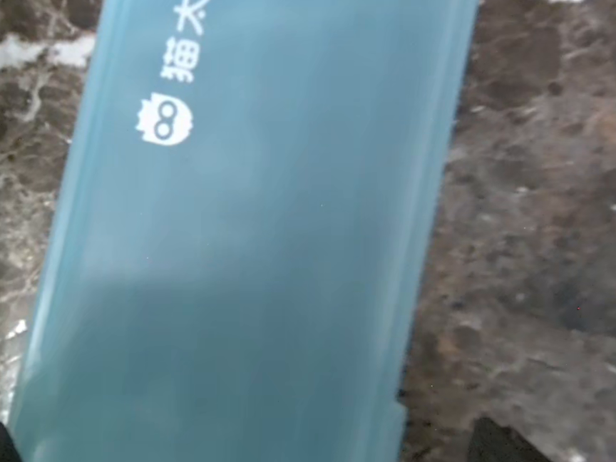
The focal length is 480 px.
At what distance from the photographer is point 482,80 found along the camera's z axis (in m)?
0.114

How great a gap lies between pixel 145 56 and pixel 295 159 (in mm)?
36

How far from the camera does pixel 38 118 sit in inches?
4.21

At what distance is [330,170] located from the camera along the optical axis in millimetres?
94

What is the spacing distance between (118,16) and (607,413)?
0.131 metres

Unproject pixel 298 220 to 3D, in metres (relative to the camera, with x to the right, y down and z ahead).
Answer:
(-0.002, -0.002, 0.094)

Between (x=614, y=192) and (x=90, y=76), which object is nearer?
(x=90, y=76)

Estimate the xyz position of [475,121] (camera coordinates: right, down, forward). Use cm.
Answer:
(3.7, -2.4, 11.5)

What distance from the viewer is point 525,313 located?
0.118 metres

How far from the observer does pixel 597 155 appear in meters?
0.117

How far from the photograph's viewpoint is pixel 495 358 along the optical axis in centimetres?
11.9

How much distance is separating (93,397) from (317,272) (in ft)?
0.157

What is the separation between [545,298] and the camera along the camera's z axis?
11.8 centimetres

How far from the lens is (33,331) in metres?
0.091

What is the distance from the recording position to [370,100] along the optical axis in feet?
0.307

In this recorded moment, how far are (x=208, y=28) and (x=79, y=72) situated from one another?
40 mm

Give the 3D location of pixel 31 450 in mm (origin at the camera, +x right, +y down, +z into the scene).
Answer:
(-53, 39, 89)

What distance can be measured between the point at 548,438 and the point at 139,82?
113 millimetres

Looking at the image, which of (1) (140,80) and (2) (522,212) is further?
(2) (522,212)

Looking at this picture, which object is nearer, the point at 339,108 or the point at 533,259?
the point at 339,108
